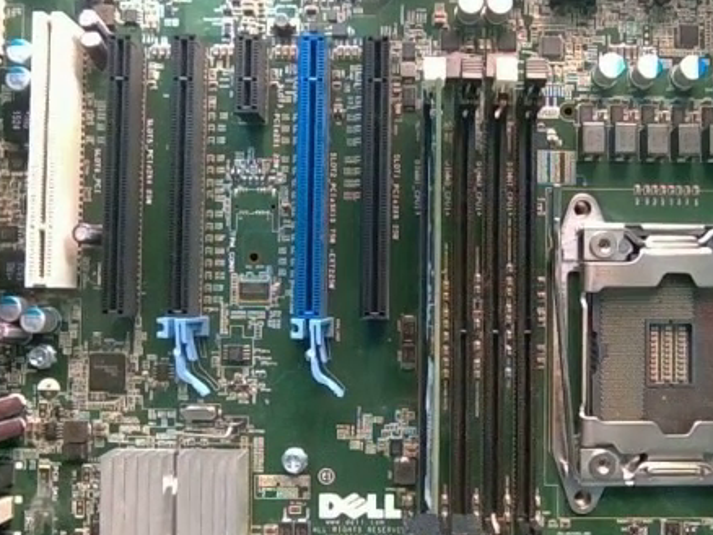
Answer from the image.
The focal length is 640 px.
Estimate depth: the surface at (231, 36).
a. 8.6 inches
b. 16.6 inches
a
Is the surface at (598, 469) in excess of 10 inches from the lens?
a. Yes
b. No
b
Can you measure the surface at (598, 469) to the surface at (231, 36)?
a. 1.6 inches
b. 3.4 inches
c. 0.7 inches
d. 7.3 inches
d
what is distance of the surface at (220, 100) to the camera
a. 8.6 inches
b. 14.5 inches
a
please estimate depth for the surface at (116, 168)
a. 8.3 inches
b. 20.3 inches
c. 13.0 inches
a
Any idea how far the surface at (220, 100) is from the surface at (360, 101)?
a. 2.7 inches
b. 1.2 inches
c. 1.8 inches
c
